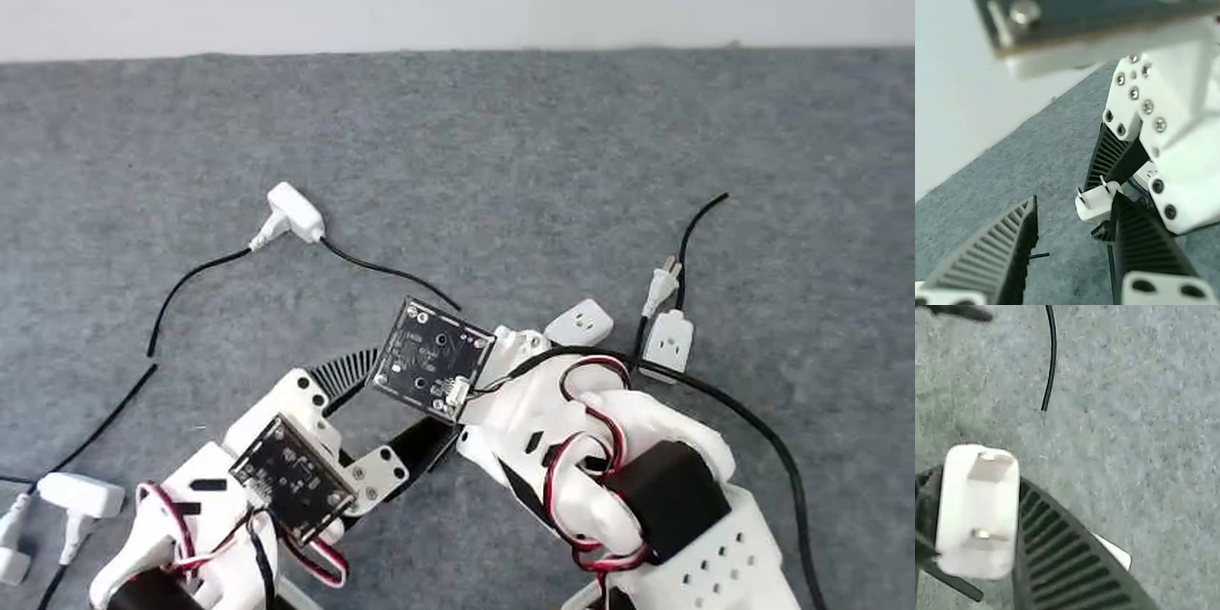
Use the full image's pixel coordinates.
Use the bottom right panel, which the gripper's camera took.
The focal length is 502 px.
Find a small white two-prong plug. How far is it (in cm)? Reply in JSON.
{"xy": [978, 525], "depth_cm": 10.3}
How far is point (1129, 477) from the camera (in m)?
0.331
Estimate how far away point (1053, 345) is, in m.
0.318
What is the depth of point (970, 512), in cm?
10.3
